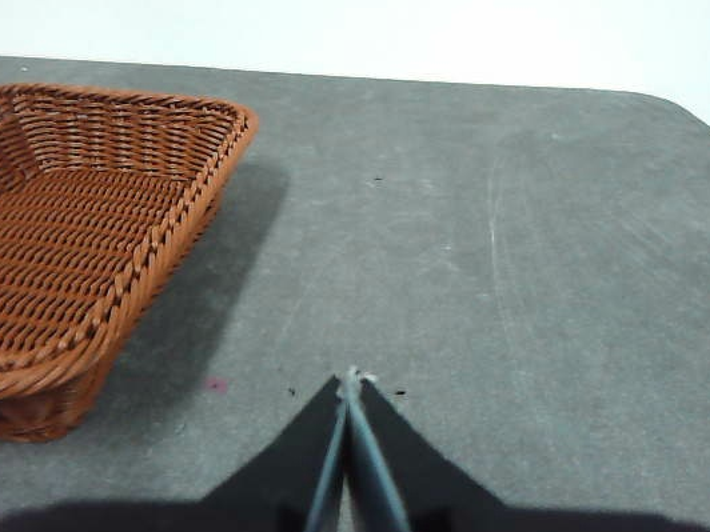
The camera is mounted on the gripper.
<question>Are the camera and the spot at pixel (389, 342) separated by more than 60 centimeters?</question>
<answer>no</answer>
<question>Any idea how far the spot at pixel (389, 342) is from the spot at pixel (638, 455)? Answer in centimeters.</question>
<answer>approx. 12.8 centimeters</answer>
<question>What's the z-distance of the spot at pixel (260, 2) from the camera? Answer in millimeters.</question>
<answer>approx. 657 millimeters</answer>
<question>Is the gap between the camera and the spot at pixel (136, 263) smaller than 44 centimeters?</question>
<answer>yes</answer>
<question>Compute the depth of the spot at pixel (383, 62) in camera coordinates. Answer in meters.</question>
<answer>approx. 0.696 meters</answer>
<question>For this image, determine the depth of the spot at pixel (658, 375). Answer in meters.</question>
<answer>approx. 0.314 meters</answer>
